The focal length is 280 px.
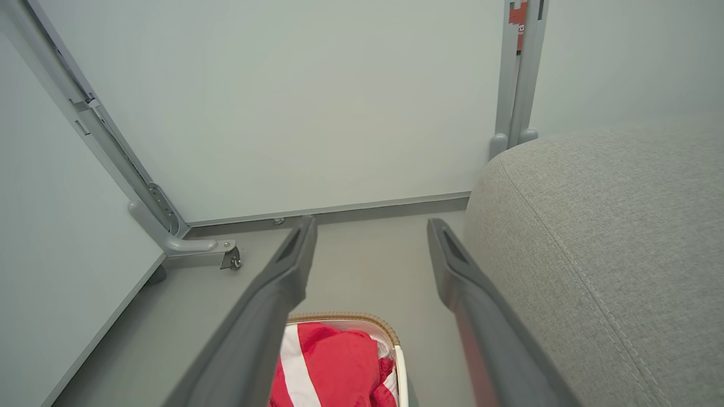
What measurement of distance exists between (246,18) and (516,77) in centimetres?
59.1

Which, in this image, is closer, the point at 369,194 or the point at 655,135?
the point at 655,135

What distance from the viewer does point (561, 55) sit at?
1.832ft

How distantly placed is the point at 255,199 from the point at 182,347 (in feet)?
1.444

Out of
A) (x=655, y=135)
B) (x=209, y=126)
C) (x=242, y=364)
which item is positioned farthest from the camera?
(x=209, y=126)

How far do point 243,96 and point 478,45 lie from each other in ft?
1.785

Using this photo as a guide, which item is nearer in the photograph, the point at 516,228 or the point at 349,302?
the point at 516,228

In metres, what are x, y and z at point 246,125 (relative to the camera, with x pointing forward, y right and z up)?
(0.713, -0.301, 0.257)

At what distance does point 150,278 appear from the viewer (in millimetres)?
848

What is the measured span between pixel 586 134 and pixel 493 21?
1.095 ft

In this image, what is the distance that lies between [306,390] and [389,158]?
55.9cm

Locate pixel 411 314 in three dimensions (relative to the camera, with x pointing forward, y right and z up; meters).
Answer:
(0.621, 0.109, -0.202)

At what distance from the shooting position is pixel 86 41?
1.984ft

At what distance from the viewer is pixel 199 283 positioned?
2.733 feet

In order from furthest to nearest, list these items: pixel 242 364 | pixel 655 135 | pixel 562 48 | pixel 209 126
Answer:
pixel 209 126 → pixel 562 48 → pixel 655 135 → pixel 242 364

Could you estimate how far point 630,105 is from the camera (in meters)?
0.602

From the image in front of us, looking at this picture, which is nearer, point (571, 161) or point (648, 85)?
point (571, 161)

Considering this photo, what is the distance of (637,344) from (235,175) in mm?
875

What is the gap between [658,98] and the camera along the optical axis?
1.921 feet

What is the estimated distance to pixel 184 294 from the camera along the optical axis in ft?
2.646

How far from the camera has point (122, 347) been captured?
0.693m

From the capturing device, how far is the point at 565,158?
0.337 meters

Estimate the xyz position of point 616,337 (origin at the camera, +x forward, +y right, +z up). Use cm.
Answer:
(19.5, 18.7, -8.3)
